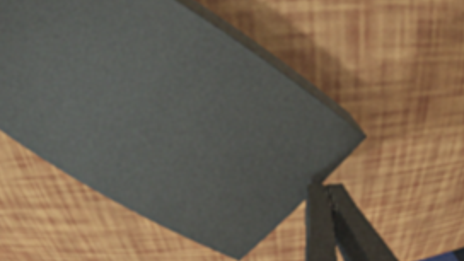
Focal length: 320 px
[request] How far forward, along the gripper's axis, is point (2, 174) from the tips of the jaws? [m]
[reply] Close to 0.028 metres.
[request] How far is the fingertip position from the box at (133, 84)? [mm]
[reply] Looks like 100 millimetres.
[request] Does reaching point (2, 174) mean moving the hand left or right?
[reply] Left for point (2, 174).
